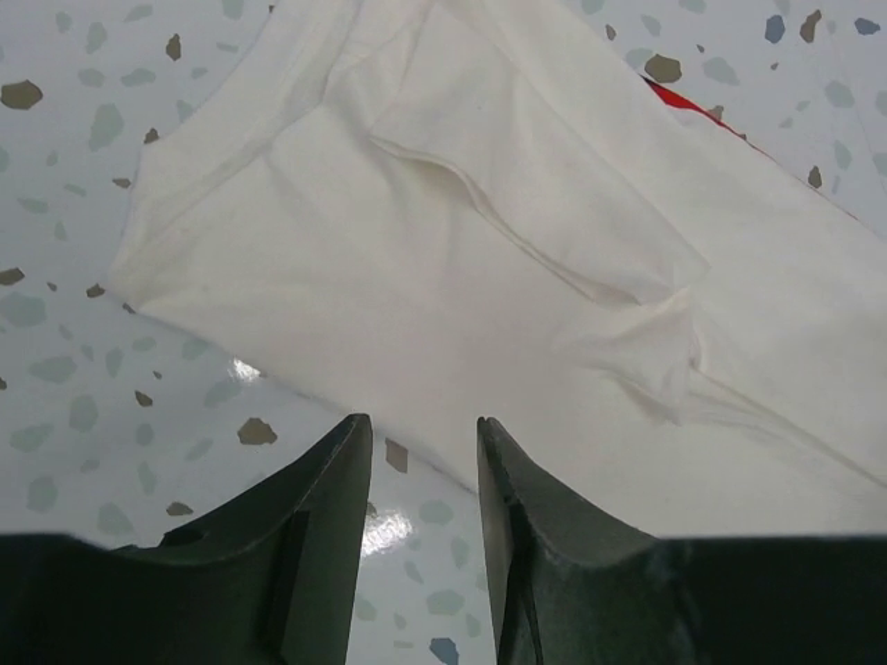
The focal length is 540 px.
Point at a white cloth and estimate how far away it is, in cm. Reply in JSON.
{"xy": [433, 211], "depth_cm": 28.6}
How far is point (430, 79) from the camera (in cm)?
28.3
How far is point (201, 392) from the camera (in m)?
0.277
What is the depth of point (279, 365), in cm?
28.0
